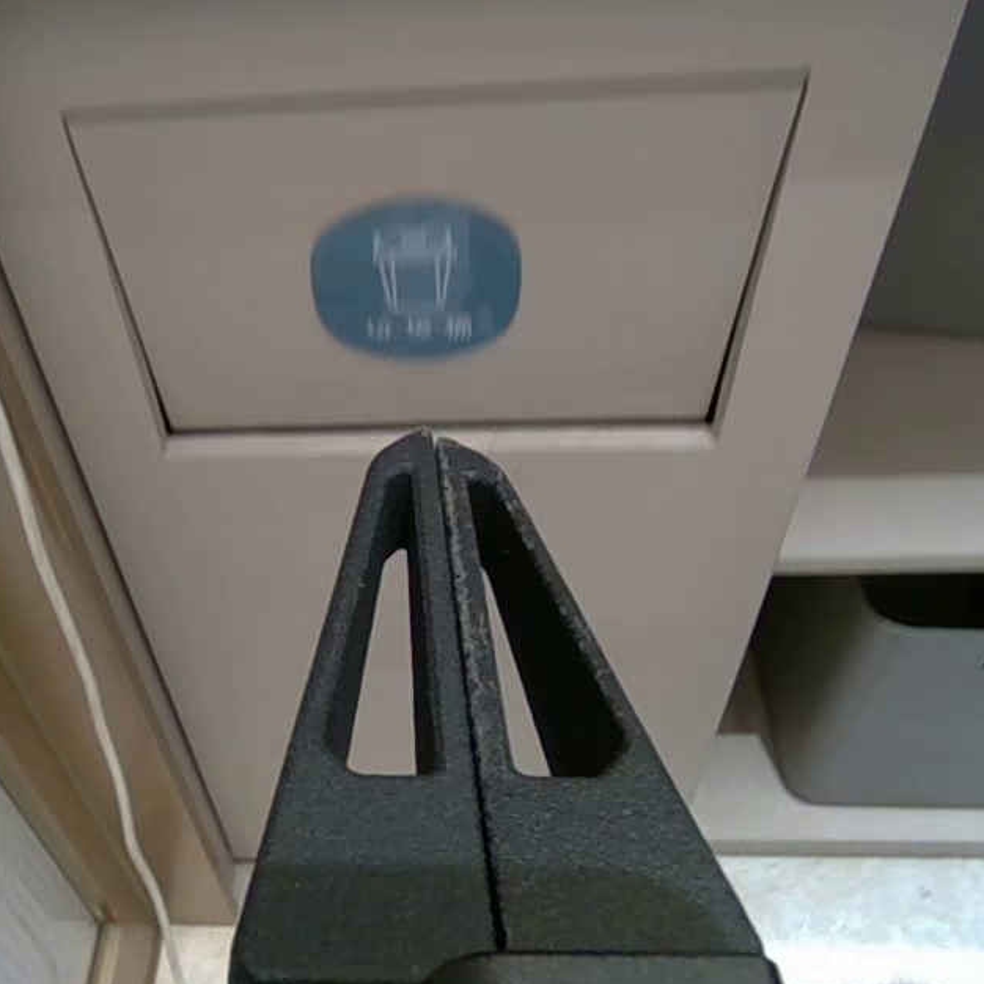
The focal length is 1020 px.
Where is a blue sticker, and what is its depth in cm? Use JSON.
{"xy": [412, 258], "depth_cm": 47.2}
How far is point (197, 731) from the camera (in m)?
0.810
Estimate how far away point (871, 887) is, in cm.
92.9
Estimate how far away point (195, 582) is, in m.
0.660
